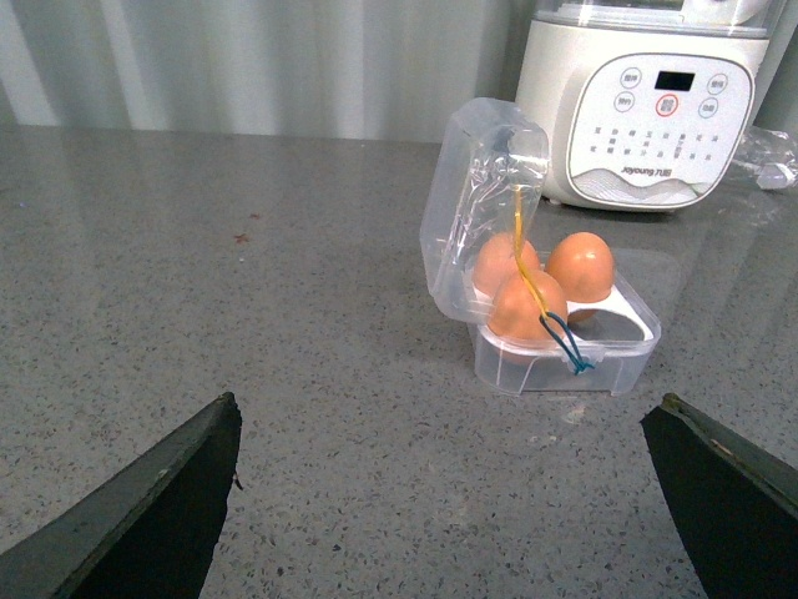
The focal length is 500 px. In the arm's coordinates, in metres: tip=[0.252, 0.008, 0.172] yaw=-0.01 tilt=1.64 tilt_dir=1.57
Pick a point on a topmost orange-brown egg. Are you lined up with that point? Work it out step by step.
Topmost orange-brown egg: at (580, 262)
Going straight down, the gripper lands: below the image
Offset right in the image ≈ 0.097 m
Offset up in the image ≈ 0.187 m
Image right, in the arm's axes = (cos(yaw), sin(yaw)) = (cos(-0.01), sin(-0.01)) = (1.000, -0.010)
Image up, in the arm's axes = (-sin(yaw), cos(yaw)) = (0.010, 1.000)
Move = offset right · image right + offset up · image up = 0.097 · (1.000, -0.010) + 0.187 · (0.010, 1.000) = (0.099, 0.186) m
Goal = tip + move = (0.252, 0.008) + (0.099, 0.186) = (0.351, 0.194) m
Distance to move = √(0.099² + 0.186²) = 0.211 m
Lined up (within 0.02 m)? 0.211 ≥ 0.02, so no
